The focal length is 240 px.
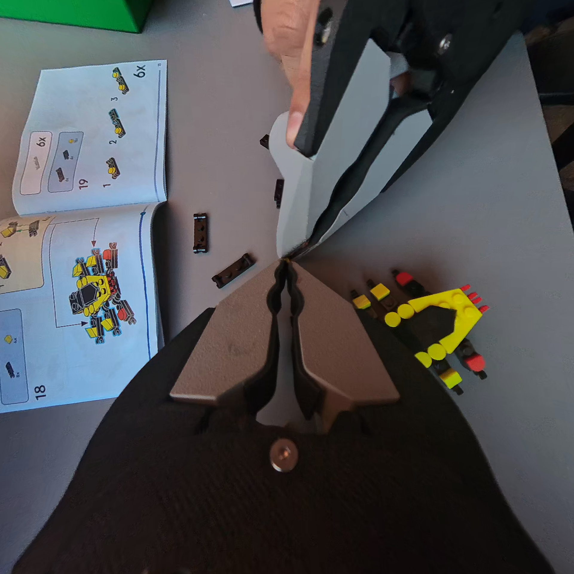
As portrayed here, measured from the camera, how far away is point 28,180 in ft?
0.559

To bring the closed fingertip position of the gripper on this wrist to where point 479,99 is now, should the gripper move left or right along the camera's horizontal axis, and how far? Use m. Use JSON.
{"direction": "right", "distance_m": 0.154}

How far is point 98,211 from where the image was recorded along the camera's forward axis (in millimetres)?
160

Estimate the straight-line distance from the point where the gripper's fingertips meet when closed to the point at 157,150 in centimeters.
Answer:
13.2

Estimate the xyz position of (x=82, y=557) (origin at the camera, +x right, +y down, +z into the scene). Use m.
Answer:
(-0.032, 0.043, 0.038)

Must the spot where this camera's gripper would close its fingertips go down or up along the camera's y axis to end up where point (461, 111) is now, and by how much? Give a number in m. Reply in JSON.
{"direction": "up", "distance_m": 0.124}

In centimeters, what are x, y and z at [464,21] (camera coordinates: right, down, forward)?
(6.5, -9.7, 8.8)

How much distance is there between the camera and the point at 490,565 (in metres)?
0.037

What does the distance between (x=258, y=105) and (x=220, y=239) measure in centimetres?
11.7

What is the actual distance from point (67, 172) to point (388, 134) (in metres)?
0.213

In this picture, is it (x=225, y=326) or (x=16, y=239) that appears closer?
(x=225, y=326)

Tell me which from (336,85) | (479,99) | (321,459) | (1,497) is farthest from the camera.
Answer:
(479,99)

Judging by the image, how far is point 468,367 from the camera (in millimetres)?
131

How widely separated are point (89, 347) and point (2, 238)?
0.287 feet

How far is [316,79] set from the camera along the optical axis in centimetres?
8.5

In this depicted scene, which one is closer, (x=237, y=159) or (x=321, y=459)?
(x=321, y=459)

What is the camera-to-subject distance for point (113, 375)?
0.140m

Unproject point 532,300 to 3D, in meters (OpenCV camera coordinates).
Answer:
(0.159, 0.008, 0.156)

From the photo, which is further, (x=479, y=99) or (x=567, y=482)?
(x=479, y=99)

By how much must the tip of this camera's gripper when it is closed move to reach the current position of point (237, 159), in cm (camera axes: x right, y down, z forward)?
(-3.7, -8.1, 2.9)

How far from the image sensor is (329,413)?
0.231 feet

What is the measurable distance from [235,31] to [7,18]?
0.205 m

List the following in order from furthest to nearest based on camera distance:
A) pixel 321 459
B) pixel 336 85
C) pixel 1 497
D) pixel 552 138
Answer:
pixel 552 138
pixel 1 497
pixel 336 85
pixel 321 459

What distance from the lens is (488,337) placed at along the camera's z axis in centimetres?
15.1

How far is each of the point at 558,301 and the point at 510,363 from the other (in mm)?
54

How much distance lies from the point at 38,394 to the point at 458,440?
20.4cm

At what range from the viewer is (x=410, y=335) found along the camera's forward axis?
4.91 inches
